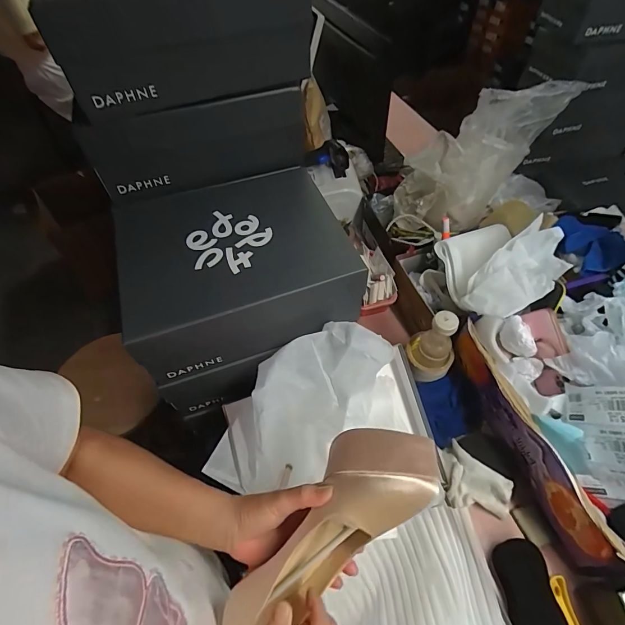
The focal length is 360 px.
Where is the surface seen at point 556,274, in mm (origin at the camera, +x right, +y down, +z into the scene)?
(471, -73, 697)

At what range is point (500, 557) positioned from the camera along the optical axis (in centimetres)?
54.1

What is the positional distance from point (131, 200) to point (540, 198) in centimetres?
89.8

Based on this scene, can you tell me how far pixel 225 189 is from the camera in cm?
54.3

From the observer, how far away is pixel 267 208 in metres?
0.511

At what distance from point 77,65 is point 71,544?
440 millimetres

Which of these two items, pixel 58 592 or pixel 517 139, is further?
pixel 517 139

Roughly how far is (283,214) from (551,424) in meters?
0.489

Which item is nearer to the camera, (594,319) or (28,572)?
(28,572)

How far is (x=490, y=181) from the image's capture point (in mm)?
756

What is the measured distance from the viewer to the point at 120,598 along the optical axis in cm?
23.5

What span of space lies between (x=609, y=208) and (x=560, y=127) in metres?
0.238

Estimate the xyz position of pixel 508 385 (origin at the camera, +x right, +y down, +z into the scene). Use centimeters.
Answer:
(31.3, 11.7, 57.9)

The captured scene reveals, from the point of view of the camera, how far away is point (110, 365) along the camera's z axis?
86.9 cm

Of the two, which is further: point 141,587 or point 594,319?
point 594,319

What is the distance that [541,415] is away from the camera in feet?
1.766

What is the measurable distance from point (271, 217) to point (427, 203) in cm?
43.0

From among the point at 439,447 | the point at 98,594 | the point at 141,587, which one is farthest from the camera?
the point at 439,447

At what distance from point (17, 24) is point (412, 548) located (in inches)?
76.54

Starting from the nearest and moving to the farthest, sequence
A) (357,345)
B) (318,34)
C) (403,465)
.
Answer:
(403,465), (357,345), (318,34)

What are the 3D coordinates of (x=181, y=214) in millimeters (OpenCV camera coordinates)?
(-188, -140, 518)

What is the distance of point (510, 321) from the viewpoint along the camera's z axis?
23.76 inches

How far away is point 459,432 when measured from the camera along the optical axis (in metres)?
0.655
